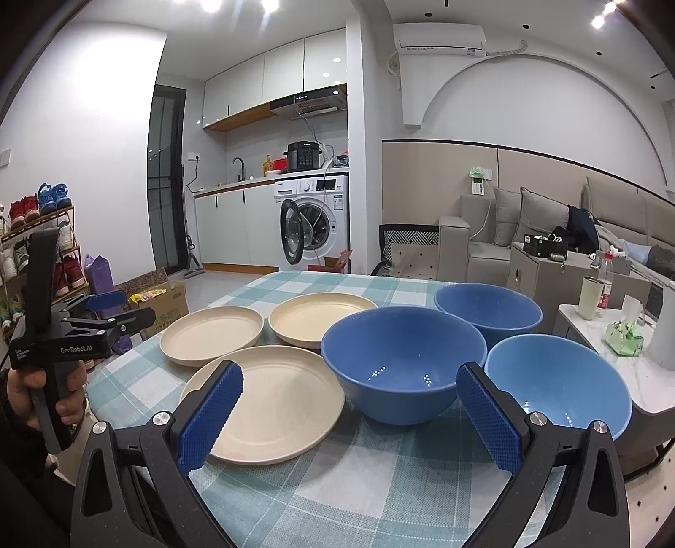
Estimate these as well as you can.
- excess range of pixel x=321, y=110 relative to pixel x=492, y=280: 66 centimeters.
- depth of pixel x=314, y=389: 29 centimeters.
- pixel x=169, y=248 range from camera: 222 centimeters.
